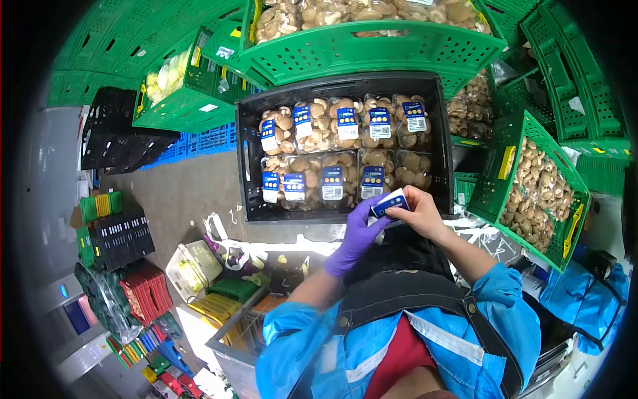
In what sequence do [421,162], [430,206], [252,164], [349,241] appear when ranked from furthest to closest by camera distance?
[252,164] → [421,162] → [349,241] → [430,206]

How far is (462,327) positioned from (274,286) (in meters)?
1.418

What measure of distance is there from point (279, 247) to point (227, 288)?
1.771 ft

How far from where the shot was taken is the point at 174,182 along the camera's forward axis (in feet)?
5.070

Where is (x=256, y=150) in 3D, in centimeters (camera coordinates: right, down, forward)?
(-23.2, -20.3, 61.6)

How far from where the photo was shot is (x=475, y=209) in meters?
0.551

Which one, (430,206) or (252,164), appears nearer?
(430,206)

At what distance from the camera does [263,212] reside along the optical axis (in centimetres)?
63.6

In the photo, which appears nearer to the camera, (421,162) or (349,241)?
(349,241)

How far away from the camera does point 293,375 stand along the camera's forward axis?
0.179m

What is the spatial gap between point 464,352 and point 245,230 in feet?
4.851

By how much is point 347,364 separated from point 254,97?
2.017 ft

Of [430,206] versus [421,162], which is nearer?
[430,206]

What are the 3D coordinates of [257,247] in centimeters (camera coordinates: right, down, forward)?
(-51.9, 25.5, 142.9)

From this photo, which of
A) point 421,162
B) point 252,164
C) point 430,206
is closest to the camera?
point 430,206

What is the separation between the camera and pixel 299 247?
133.4 centimetres

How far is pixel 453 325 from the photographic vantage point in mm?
195

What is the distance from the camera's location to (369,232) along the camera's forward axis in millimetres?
357

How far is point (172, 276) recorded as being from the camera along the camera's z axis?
5.040 ft

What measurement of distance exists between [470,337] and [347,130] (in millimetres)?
553

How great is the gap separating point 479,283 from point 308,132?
55.5cm

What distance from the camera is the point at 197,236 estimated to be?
1568 mm

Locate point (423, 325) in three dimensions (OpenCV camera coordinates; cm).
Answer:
(10.6, 12.6, 18.5)
